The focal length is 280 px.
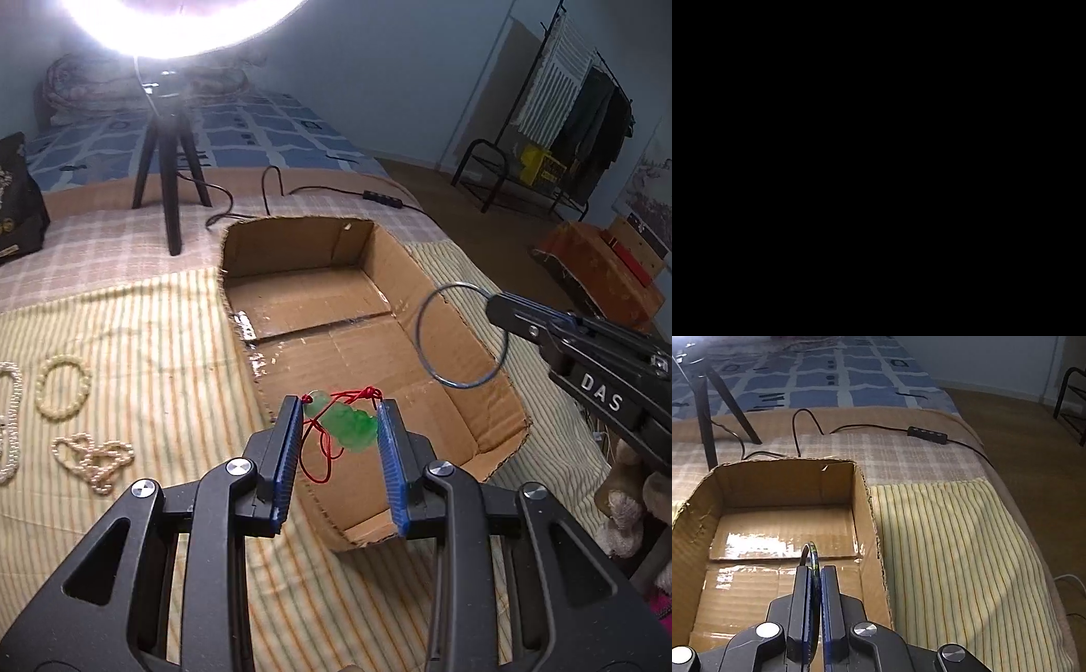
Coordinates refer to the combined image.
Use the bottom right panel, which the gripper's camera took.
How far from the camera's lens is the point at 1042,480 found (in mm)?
1032

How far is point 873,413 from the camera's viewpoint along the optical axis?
52.5cm

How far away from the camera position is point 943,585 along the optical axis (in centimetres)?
26.4

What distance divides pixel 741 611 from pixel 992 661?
23.0cm

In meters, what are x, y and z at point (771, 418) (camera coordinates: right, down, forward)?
(-0.197, -0.163, 0.489)

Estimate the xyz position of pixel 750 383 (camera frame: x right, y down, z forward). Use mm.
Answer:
(-344, -342, 682)

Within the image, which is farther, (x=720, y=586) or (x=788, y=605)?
(x=720, y=586)

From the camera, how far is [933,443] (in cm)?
45.9

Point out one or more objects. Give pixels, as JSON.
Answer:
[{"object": "thin blue-grey bangle", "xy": [813, 559]}]

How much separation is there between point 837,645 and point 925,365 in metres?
1.70

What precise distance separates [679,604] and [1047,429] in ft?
5.70

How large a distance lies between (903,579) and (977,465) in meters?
0.24

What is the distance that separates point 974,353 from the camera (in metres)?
1.48

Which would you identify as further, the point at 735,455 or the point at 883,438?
the point at 883,438

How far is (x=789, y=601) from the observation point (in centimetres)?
9.3

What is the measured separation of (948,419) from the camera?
543 millimetres

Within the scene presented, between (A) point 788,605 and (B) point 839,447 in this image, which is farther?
(B) point 839,447

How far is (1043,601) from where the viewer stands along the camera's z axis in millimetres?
256
